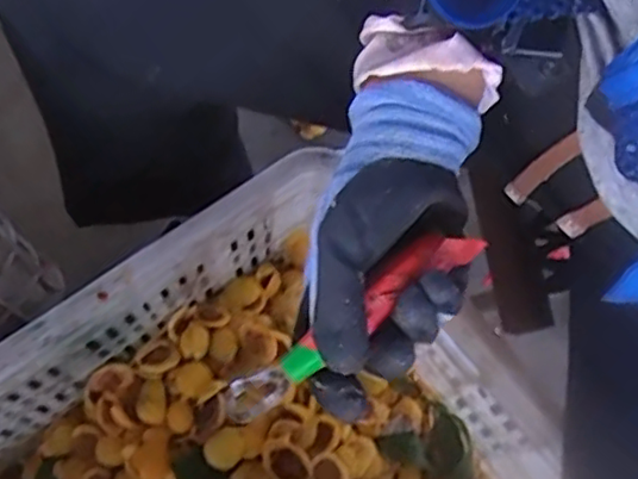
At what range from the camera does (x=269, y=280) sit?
0.694 meters

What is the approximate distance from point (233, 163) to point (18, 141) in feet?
1.334

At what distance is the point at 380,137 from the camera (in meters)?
0.355

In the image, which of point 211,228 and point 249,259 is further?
point 249,259

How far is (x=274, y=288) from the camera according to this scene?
2.281ft

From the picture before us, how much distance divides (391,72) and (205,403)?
1.229 ft

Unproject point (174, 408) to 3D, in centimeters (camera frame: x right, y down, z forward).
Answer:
(-12.8, 14.9, 63.8)

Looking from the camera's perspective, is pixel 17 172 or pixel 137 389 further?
pixel 17 172

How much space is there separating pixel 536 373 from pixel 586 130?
0.216 m

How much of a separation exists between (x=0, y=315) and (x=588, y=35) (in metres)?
0.619

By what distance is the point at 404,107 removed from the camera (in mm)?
358

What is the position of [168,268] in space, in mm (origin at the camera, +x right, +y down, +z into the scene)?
(-117, 23, 561)

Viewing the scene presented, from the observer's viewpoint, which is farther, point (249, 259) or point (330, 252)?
point (249, 259)

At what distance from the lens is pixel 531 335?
522mm

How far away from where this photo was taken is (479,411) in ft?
2.039

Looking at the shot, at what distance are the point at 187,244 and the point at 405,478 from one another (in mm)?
301

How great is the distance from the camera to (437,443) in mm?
681

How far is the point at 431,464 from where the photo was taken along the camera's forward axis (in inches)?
26.63

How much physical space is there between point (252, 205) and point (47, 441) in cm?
29.5

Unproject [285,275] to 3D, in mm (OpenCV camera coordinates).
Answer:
(-34, 36, 714)

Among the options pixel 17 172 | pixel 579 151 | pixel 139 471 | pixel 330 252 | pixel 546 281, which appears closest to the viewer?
pixel 330 252

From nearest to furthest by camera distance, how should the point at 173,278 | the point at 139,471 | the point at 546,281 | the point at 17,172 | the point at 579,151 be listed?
the point at 579,151 < the point at 546,281 < the point at 173,278 < the point at 139,471 < the point at 17,172

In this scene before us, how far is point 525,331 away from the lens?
1.714ft
